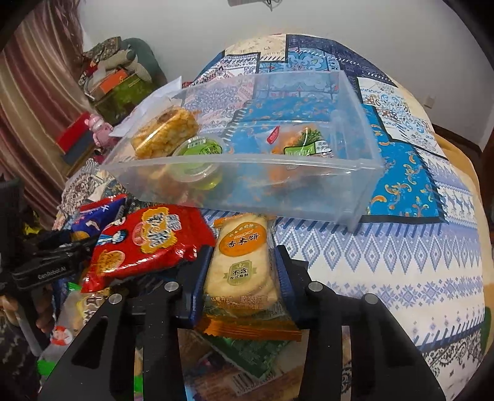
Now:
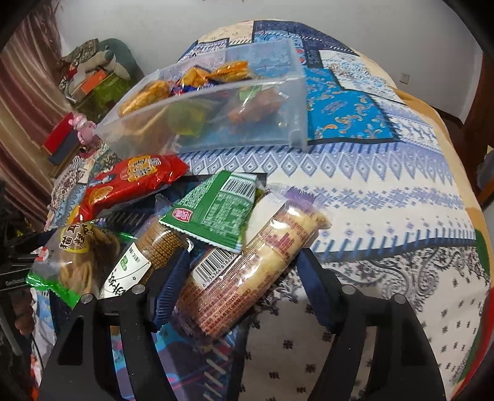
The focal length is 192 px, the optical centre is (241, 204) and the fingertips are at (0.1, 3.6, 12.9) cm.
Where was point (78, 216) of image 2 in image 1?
[88, 284]
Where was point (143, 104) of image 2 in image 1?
[161, 142]
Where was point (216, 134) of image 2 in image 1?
[248, 192]
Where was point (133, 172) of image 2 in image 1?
[147, 235]
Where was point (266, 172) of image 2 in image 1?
[307, 260]
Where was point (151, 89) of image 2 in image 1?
[171, 122]
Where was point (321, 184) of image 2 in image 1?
[363, 279]
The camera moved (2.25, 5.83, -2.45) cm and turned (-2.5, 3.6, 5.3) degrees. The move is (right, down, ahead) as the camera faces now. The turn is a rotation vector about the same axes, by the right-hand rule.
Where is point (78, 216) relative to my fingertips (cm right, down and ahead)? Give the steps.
Same point in image 1: (88, 284)
Lens distortion: too large to triangulate
Depth ≈ 11.9 cm
Right of the camera ≈ -14.0 cm
Down from the camera ≈ 1.0 cm
From the fingertips = (right, down, depth) - fingertips = (-14.0, 1.0, 11.9) - (0.1, 3.6, 12.9) = (-14.1, -2.6, -1.0) cm
Between the fingers? no
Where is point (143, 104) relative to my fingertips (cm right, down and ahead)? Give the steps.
Same point in image 1: (161, 142)
Lens distortion: too large to triangulate
Depth ≈ 18.9 cm
Right of the camera ≈ -12.0 cm
Down from the camera ≈ -12.3 cm
From the fingertips = (right, down, depth) - fingertips = (-12.0, -12.3, 18.9) - (0.1, 3.6, 12.9) = (-12.1, -15.9, 6.0) cm
Between the fingers? no
